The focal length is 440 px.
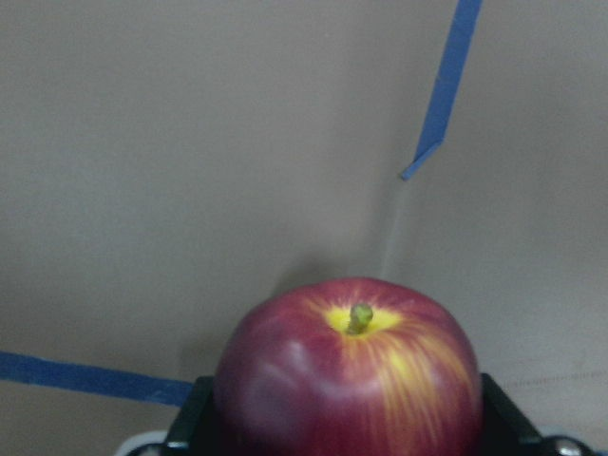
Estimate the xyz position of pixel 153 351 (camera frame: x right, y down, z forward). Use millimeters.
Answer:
(-56, 44, 160)

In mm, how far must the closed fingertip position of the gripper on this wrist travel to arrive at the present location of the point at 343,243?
53

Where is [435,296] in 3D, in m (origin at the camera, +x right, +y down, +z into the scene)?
(0.052, 0.027, 0.179)

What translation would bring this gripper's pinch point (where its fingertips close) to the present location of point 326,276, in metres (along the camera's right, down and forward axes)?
(-0.005, -0.039, 0.010)

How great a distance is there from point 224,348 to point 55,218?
75mm

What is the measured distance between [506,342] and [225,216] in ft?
0.421

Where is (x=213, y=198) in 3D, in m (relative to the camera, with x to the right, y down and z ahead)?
(-0.034, -0.011, 0.160)

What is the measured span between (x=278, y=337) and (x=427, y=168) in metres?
0.092

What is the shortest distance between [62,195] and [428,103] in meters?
0.138

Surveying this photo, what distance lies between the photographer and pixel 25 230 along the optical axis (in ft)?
0.490

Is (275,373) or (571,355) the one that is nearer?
(275,373)

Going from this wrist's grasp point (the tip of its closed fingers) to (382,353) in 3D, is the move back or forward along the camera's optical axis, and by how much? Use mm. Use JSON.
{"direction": "back", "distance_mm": 38}

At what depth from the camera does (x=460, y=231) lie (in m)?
0.178

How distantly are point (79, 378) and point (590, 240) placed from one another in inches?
8.33

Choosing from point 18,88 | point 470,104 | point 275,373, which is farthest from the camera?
point 470,104

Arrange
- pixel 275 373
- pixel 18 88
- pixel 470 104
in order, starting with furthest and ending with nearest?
pixel 470 104 > pixel 18 88 > pixel 275 373

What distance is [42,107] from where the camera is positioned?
14.7 cm

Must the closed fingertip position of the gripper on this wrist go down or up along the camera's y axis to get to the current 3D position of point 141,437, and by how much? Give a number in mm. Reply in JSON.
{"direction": "down", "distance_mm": 19}

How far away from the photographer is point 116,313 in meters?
0.157

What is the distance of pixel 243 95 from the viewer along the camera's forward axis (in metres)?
0.159

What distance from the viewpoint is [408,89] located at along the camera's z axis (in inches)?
6.67

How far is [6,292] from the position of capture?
0.492ft

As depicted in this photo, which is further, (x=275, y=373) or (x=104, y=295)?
(x=104, y=295)

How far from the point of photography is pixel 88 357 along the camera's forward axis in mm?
156

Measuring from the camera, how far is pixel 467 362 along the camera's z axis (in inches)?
5.47

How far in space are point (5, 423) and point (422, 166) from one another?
0.585 ft
